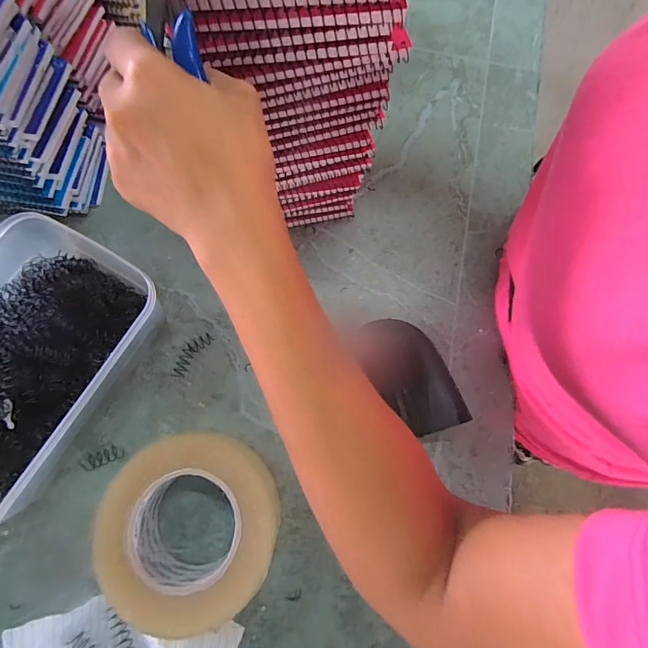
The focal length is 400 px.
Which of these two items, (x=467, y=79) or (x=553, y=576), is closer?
(x=553, y=576)

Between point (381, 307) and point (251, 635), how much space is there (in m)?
0.292

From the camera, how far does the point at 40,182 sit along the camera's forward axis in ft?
1.167

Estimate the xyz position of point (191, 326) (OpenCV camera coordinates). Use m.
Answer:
(-0.130, 0.000, 0.389)

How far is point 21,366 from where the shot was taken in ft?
1.121

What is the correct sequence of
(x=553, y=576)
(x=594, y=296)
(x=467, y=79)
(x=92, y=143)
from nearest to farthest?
1. (x=553, y=576)
2. (x=594, y=296)
3. (x=92, y=143)
4. (x=467, y=79)

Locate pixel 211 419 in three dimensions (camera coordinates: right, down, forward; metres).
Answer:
(-0.104, 0.086, 0.376)

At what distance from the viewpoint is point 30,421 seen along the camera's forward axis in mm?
329

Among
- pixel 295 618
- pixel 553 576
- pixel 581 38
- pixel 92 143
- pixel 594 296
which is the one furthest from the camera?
pixel 581 38

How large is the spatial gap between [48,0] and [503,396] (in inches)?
21.67

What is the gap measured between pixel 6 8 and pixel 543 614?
0.466 metres

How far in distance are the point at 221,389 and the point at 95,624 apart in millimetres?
202

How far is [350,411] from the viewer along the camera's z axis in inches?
7.59

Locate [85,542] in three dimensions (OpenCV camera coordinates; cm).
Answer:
(-20.3, 18.3, 35.4)

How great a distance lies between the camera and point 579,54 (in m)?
1.532

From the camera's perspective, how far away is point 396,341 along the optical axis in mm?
363

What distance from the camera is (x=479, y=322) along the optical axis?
0.399 meters

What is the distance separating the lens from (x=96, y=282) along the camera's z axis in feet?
1.242

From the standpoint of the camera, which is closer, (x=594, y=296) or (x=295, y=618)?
(x=594, y=296)

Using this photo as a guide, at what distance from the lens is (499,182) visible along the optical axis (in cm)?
43.1

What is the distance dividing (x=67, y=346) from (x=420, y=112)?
45.0 centimetres

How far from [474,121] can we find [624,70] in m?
0.288

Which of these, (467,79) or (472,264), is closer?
(472,264)
